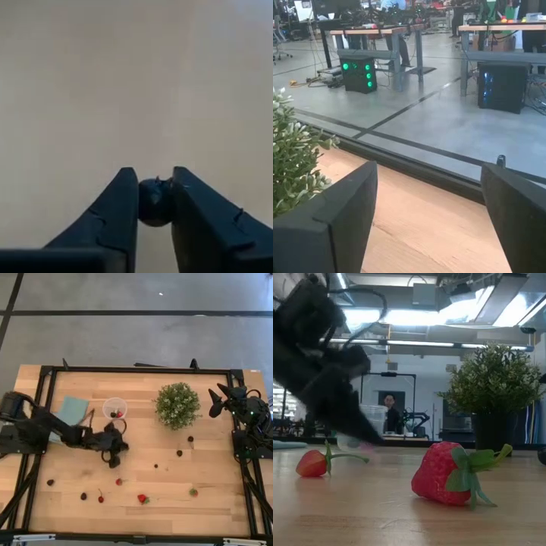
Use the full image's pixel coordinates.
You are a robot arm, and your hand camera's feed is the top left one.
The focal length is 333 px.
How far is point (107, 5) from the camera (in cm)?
20.0
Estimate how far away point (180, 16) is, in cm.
20.1
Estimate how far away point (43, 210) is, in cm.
12.9
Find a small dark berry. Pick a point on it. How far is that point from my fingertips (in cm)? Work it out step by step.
Where the fingertips would meet: at (146, 185), depth ≈ 11.0 cm
Small dark berry: at (153, 202), depth ≈ 9.2 cm
Forward = object depth - fingertip depth = 9.2 - 11.0 = -1.8 cm
Right of the fingertips ≈ 0.0 cm
Down from the fingertips ≈ 0.2 cm
Distance = √(forward² + right² + down²) = √((-1.8)² + 0.0² + 0.2²) = 1.8 cm
